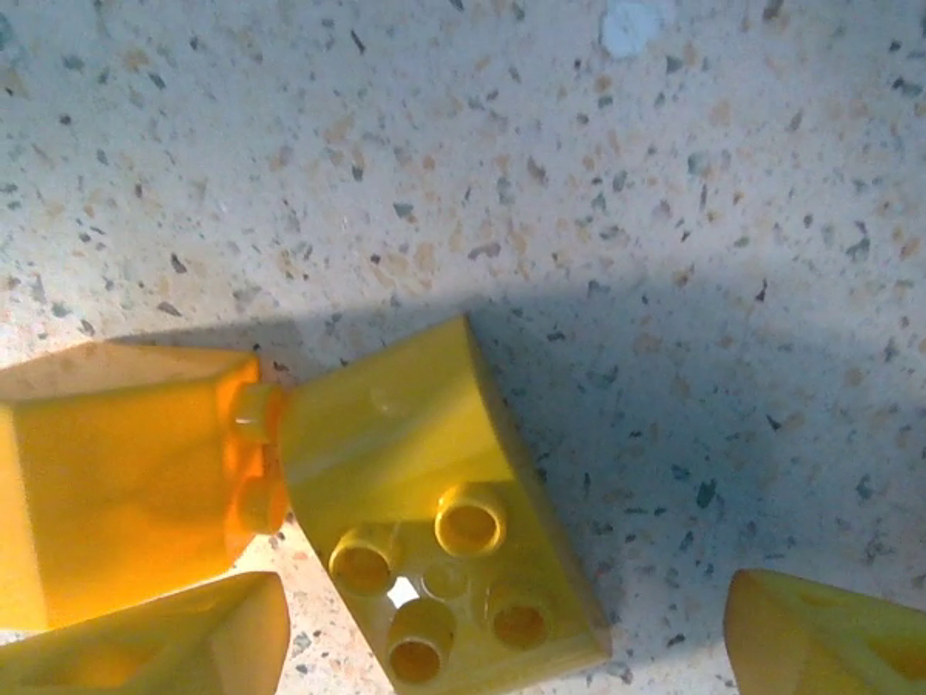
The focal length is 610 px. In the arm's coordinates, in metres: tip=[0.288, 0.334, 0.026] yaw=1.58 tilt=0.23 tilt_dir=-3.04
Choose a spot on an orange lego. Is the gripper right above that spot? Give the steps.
Orange lego: pixel (125, 481)
Spot straight below the gripper: (505, 601)
Offset right in the picture ~ -0.050 m
Offset up in the picture ~ 0.024 m
Picture right, in the arm's axes = (cos(yaw), sin(yaw)) = (cos(1.58), sin(1.58)) = (-0.009, 1.000)
Picture up, in the arm's axes = (-sin(yaw), cos(yaw)) = (-1.000, -0.009)
Move = offset right * picture right + offset up * picture up = -0.050 * (-0.009, 1.000) + 0.024 * (-1.000, -0.009) = (-0.024, -0.050) m
Target = tip + move = (0.288, 0.334) + (-0.024, -0.050) = (0.264, 0.284) m
Distance to move = sqrt((-0.024)**2 + (-0.050)**2) = 0.055 m
Lined up (within 0.02 m)? 0.055 >= 0.02, so no
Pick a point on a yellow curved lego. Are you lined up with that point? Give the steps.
Yellow curved lego: pixel (440, 518)
Spot straight below the gripper: (505, 601)
Offset right in the picture ~ -0.008 m
Offset up in the picture ~ 0.019 m
Picture right, in the arm's axes = (cos(yaw), sin(yaw)) = (cos(1.58), sin(1.58)) = (-0.009, 1.000)
Picture up, in the arm's axes = (-sin(yaw), cos(yaw)) = (-1.000, -0.009)
Move = offset right * picture right + offset up * picture up = -0.008 * (-0.009, 1.000) + 0.019 * (-1.000, -0.009) = (-0.019, -0.008) m
Target = tip + move = (0.288, 0.334) + (-0.019, -0.008) = (0.269, 0.326) m
Distance to move = sqrt((-0.019)**2 + (-0.008)**2) = 0.021 m
Lined up (within 0.02 m)? 0.021 >= 0.02, so no
